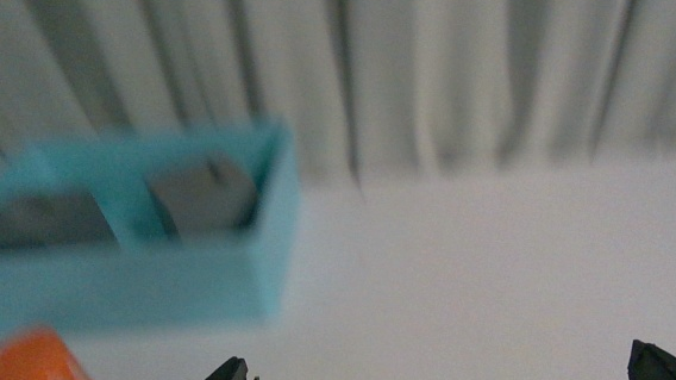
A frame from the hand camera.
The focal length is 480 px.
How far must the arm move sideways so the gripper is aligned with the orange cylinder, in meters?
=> left 0.238 metres
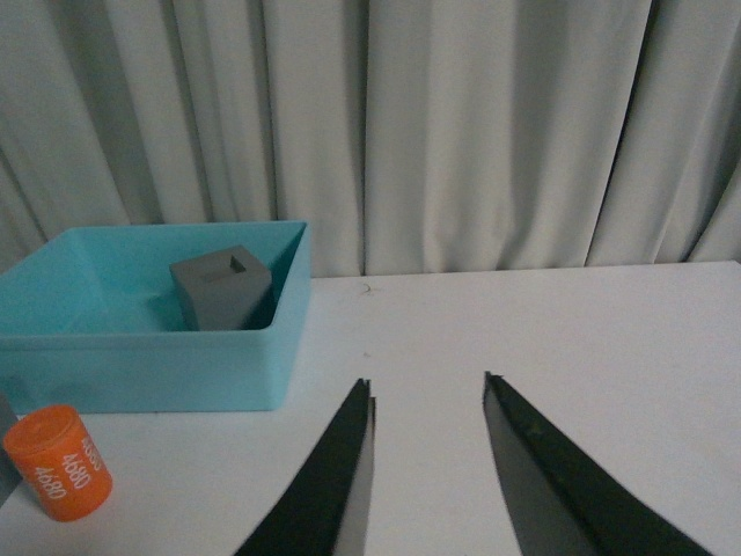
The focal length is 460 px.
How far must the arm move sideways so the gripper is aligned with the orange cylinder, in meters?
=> left 0.232 metres
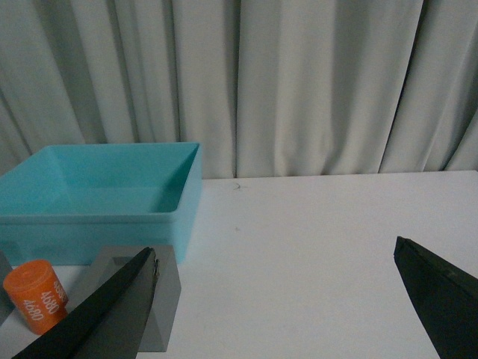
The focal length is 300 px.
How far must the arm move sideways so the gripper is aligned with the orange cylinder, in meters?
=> left 0.231 metres
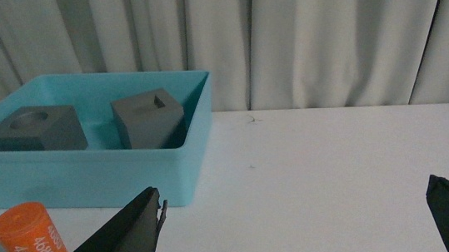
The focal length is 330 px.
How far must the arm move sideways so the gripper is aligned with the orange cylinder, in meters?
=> left 0.229 metres
